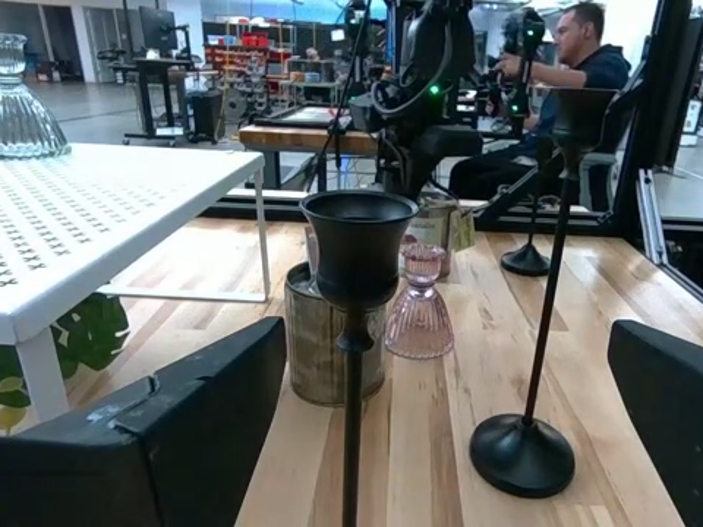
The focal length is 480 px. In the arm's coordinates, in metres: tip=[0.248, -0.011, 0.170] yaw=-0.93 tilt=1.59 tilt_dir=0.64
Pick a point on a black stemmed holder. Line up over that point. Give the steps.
Black stemmed holder: at (358, 234)
Going straight down, the gripper lands: below the image
Offset right in the image ≈ -0.024 m
Offset up in the image ≈ 0.020 m
Image right, in the arm's axes = (cos(yaw), sin(yaw)) = (cos(-0.93), sin(-0.93)) = (0.598, -0.802)
Image up, in the arm's axes = (-sin(yaw), cos(yaw)) = (0.802, 0.598)
Move = offset right × image right + offset up × image up = -0.024 × (0.598, -0.802) + 0.020 × (0.802, 0.598) = (0.002, 0.031) m
Target = tip + move = (0.248, -0.011) + (0.002, 0.031) = (0.250, 0.020) m
Length of the move = √(0.002² + 0.031²) = 0.031 m
Lined up before the move (within 0.02 m)? 0.031 ≥ 0.02, so no
